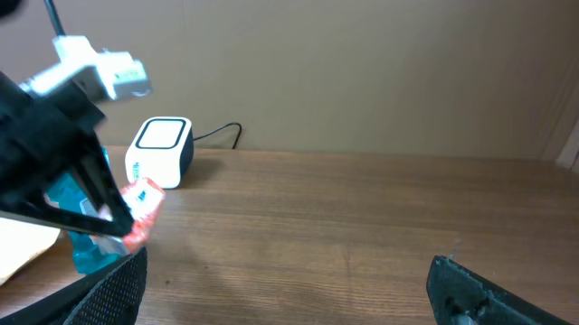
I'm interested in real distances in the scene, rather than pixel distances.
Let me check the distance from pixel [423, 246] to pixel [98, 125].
37.4 cm

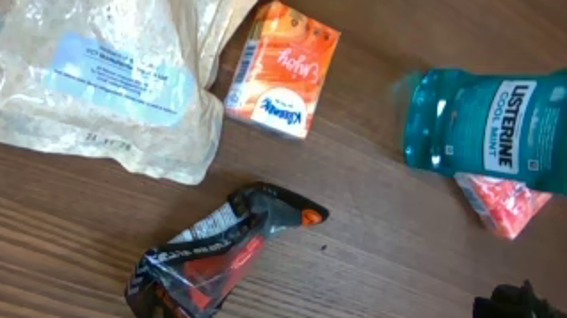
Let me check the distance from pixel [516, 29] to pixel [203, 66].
28.7 cm

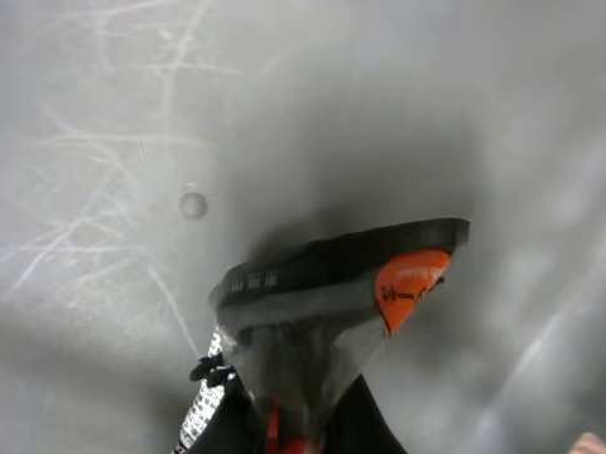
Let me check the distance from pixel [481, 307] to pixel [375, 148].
5.3 cm

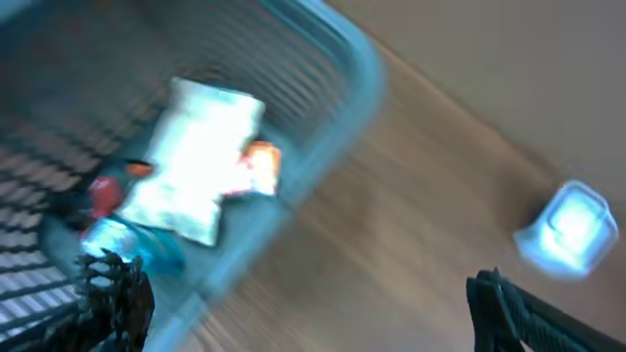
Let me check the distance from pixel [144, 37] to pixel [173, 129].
14.0 cm

